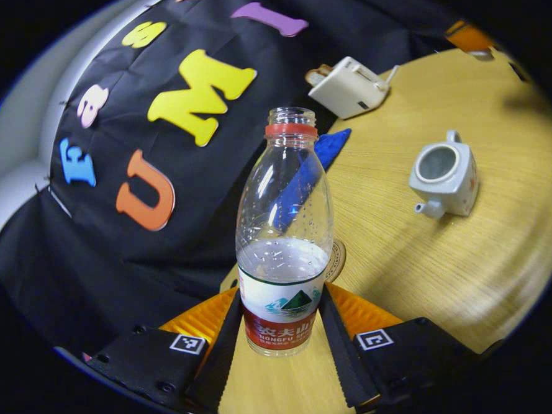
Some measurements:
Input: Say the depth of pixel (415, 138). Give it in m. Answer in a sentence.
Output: Along the camera's viewing axis, pixel (415, 138) is 0.238 m out.
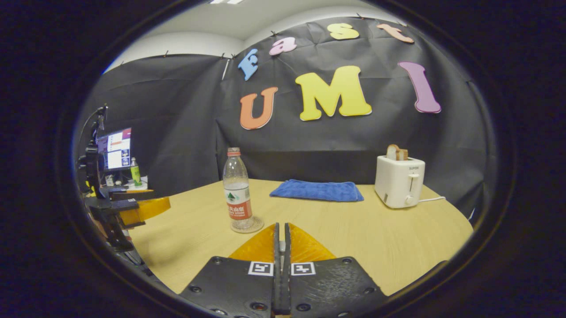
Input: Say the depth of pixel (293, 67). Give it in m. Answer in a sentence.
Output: Along the camera's viewing axis, pixel (293, 67) is 0.665 m out.
